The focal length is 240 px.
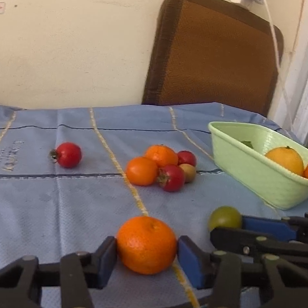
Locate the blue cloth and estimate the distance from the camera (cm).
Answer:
(11, 160), 24.6 cm

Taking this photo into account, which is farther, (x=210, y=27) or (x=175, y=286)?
(x=210, y=27)

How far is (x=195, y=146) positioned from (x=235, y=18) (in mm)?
336

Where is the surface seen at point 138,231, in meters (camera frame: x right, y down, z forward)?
(-0.009, 0.045, 0.137)

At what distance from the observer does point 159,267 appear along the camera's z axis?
0.134m

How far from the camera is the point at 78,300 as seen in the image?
0.197 feet

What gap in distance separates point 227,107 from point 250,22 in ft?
0.751

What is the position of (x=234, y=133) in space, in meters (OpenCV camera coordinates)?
(0.131, -0.035, 0.379)

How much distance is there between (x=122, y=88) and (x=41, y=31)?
0.677 ft

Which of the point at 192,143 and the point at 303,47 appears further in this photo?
the point at 303,47

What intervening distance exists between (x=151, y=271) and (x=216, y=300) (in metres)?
0.082

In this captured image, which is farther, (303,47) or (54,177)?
(303,47)

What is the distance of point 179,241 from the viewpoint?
13.6 cm

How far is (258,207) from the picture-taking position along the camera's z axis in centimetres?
25.4

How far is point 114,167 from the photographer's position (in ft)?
0.897

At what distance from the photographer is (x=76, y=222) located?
0.181 m

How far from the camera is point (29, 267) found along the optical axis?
0.076 metres

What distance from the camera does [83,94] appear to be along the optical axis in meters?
0.473
